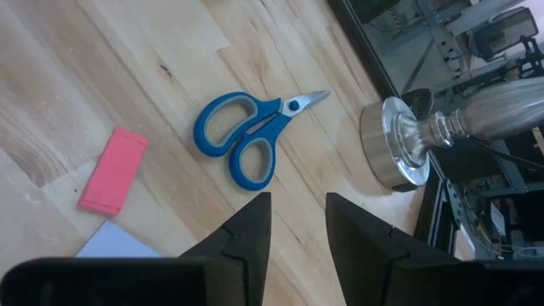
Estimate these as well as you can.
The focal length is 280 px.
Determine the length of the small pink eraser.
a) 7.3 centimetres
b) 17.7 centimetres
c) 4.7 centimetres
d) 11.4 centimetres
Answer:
c)
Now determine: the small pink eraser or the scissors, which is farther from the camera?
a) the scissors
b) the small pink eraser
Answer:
a)
